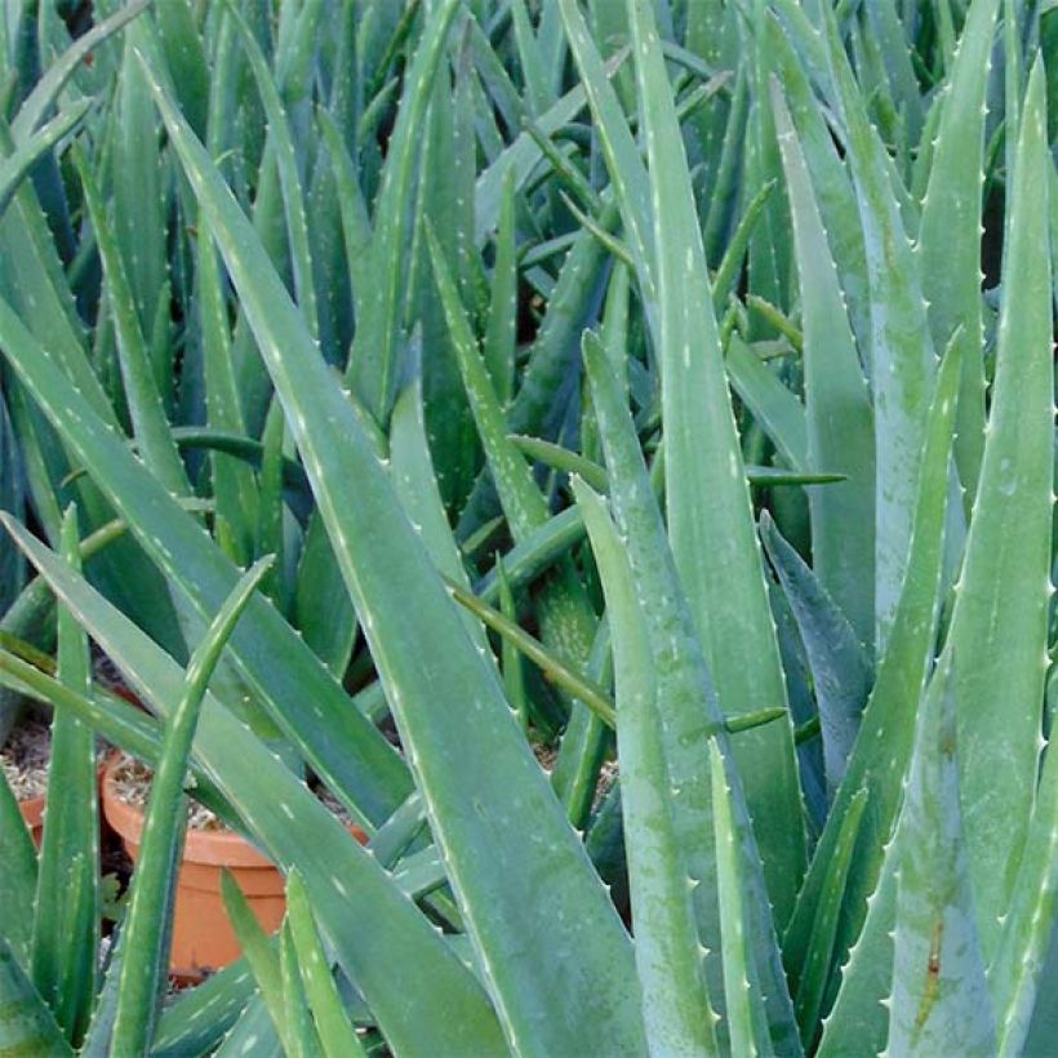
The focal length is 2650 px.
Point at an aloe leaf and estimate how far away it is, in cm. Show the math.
Pixel: (1007, 554)
Edges: (987, 954), (1039, 63)
Size in pixels = √((1039 - 987)² + (954 - 63)²) = 893 px
Actual size ≈ 36.3 cm
Distance = focal length × actual size / size in pixels = 2650 × 36.3 / 893 = 107.7 cm
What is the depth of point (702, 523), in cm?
115.0
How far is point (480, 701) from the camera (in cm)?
102.9
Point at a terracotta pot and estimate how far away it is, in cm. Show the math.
Pixel: (204, 887)
Edges: (103, 773), (266, 930)
Size in pixels = √((266 - 103)² + (930 - 773)²) = 226 px
Actual size ≈ 12.7 cm
Distance = focal length × actual size / size in pixels = 2650 × 12.7 / 226 = 148.9 cm
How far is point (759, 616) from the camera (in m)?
1.155
